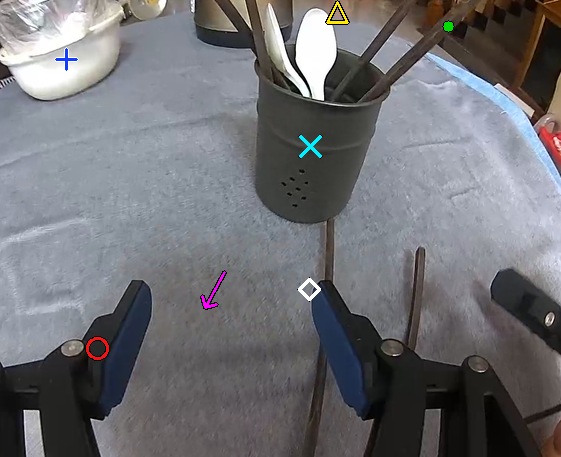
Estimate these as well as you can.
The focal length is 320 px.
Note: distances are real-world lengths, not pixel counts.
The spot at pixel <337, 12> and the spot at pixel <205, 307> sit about 307.8 cm from each other.
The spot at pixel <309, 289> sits 19.3 cm from the camera.
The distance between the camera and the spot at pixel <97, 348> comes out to 7.0 cm.
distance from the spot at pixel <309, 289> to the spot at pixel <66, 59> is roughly 34.6 cm
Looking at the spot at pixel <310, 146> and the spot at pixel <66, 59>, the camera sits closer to the spot at pixel <310, 146>.
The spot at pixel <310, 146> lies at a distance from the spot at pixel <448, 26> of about 10.0 cm.
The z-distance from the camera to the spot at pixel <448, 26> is 11.1 cm.
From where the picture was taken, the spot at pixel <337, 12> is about 241.0 cm away.
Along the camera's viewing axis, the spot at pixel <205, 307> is 17.8 cm out.
